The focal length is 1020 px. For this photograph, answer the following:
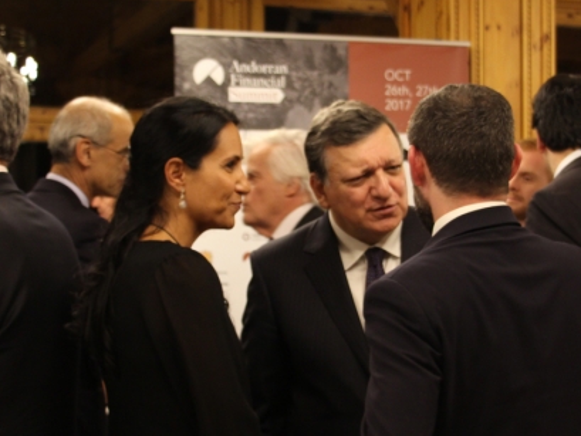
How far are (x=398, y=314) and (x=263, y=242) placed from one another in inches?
139

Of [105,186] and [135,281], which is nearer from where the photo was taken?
[135,281]

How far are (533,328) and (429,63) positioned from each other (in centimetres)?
403

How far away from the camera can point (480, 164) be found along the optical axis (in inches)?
72.2

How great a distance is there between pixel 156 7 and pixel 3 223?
5.68 m

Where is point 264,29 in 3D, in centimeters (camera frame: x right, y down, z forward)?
(-19, -142, 769)

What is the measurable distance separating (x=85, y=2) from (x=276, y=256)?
5322mm

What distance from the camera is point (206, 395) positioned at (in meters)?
1.98

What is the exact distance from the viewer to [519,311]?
175 cm

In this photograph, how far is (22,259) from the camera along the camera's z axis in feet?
6.98

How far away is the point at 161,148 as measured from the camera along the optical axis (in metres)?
2.21

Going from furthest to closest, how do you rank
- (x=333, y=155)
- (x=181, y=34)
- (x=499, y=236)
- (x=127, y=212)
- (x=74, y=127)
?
(x=181, y=34) > (x=74, y=127) > (x=333, y=155) > (x=127, y=212) > (x=499, y=236)

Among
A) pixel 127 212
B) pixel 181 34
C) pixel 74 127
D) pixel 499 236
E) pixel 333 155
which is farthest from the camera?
pixel 181 34

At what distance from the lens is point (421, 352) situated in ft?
5.58

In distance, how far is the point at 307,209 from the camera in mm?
3913

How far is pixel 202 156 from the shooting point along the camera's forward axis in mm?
2210

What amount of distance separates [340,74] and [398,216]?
122 inches

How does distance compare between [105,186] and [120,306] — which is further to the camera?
[105,186]

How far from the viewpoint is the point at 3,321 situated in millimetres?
2089

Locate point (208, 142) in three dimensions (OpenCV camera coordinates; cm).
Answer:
(-18, -16, 222)

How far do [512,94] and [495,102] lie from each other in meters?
4.08

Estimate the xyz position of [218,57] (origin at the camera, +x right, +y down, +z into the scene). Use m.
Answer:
(-0.37, -0.83, 5.29)

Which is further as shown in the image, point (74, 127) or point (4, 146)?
point (74, 127)
